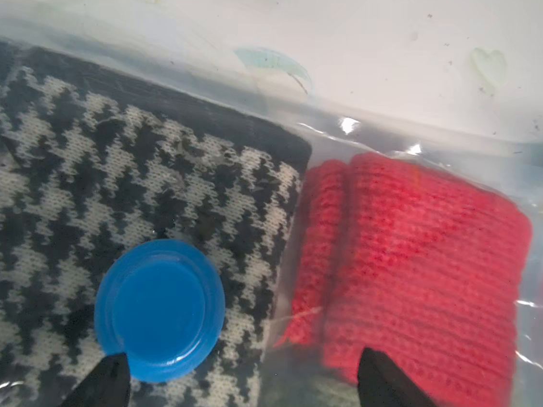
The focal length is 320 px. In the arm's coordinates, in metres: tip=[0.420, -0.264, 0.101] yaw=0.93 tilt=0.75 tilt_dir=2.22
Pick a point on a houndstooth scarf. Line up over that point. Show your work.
Houndstooth scarf: pixel (46, 162)
Spot straight below the gripper: (225, 333)
Error right in the picture: about -0.073 m
Error up in the picture: about 0.063 m
Picture right, in the arm's axes = (cos(yaw), sin(yaw)) = (cos(0.93), sin(0.93)) = (0.598, 0.802)
Picture up, in the arm's axes = (-sin(yaw), cos(yaw)) = (-0.802, 0.598)
Move = error right * picture right + error up * picture up = -0.073 * (0.598, 0.802) + 0.063 * (-0.802, 0.598) = (-0.094, -0.021) m
Target = tip + move = (0.420, -0.264) + (-0.094, -0.021) = (0.326, -0.285) m
Distance to move = sqrt((-0.094)^2 + (-0.021)^2) = 0.096 m
Lined up to begin with (within 0.02 m)? 0.096 >= 0.02, so no
